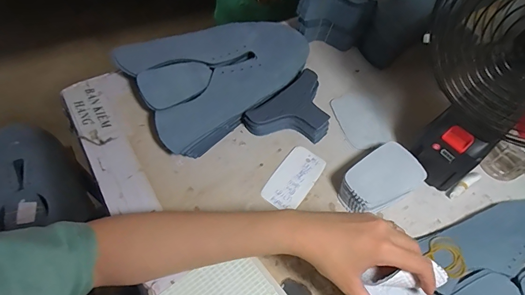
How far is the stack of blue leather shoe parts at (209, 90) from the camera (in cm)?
54.3
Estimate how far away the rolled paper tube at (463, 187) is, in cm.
49.4
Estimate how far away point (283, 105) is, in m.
0.505
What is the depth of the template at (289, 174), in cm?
48.0
